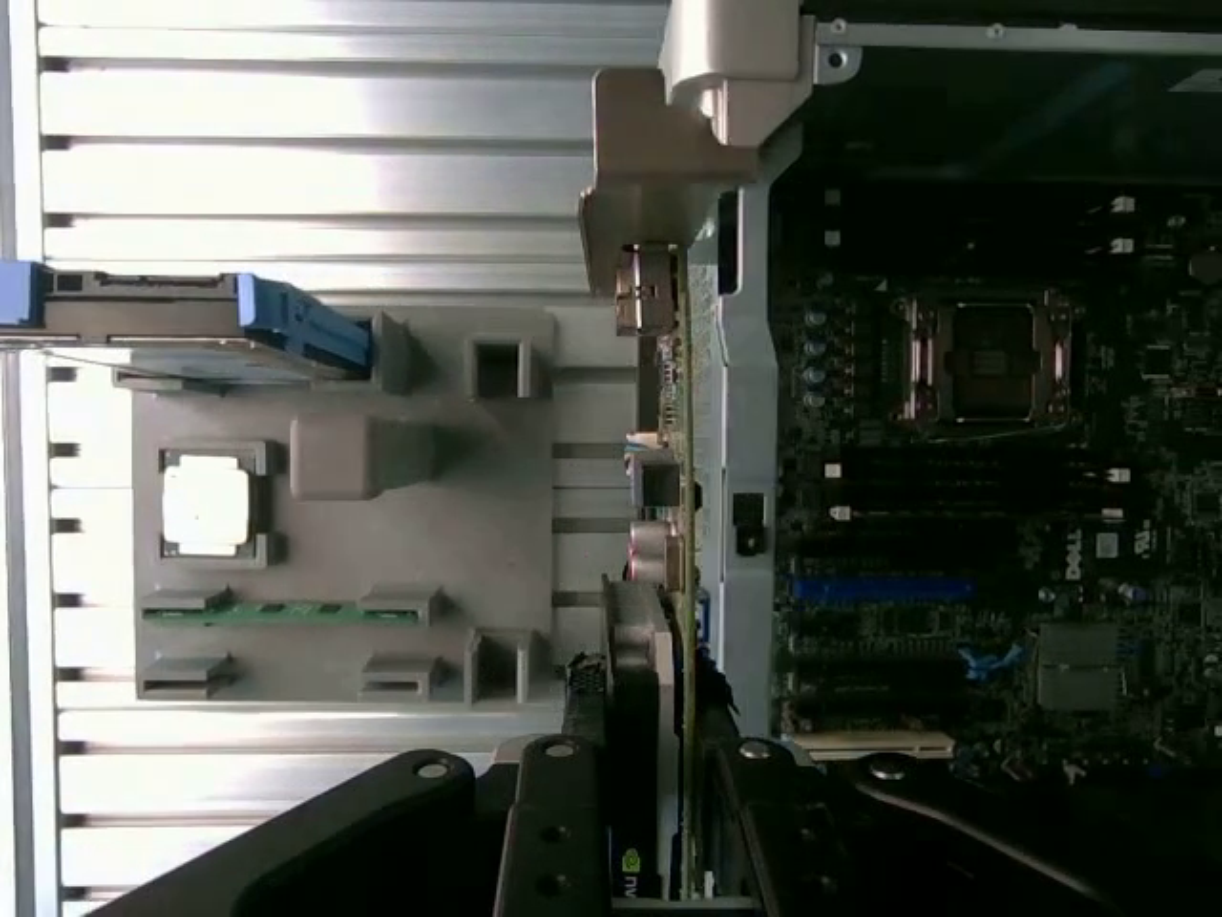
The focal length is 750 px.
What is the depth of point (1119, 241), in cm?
36.9
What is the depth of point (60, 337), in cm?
24.1
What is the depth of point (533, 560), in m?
0.40
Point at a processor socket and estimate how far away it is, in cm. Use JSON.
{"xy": [986, 362], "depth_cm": 38.3}
